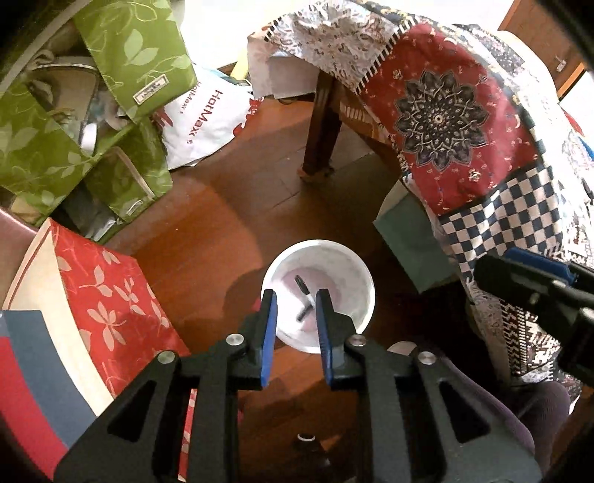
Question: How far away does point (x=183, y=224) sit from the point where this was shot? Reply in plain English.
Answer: The range from the camera to point (x=183, y=224) is 22.1 in.

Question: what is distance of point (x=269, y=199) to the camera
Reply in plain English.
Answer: The photo places point (x=269, y=199) at a depth of 23.8 in.

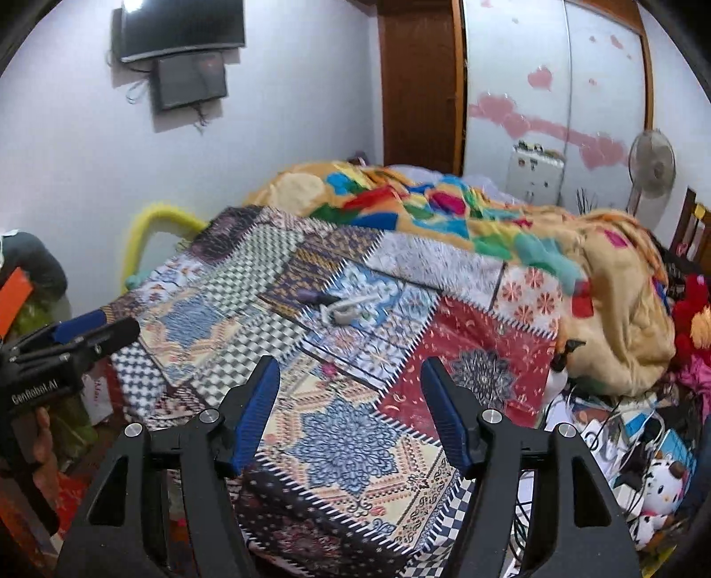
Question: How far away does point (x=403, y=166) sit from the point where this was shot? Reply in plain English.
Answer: The range from the camera to point (x=403, y=166) is 45.1 in.

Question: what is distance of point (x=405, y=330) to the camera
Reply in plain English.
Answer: The photo places point (x=405, y=330) at a depth of 17.6 in.

